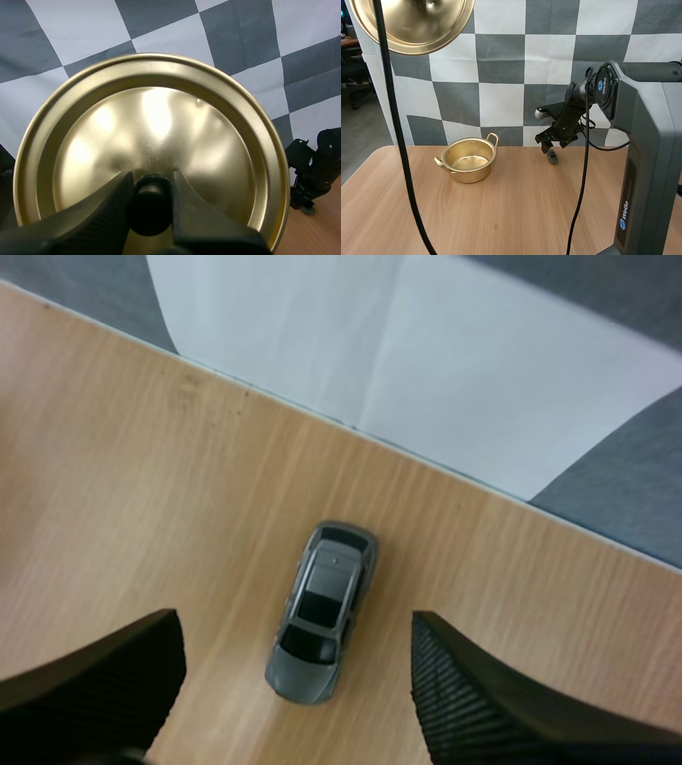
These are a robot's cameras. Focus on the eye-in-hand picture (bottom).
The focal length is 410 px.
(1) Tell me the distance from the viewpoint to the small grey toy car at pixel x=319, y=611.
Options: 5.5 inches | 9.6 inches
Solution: 5.5 inches
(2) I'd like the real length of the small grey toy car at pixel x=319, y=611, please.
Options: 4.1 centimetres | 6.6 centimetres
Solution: 6.6 centimetres
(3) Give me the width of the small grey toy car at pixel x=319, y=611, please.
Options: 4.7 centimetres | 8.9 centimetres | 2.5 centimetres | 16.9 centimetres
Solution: 2.5 centimetres
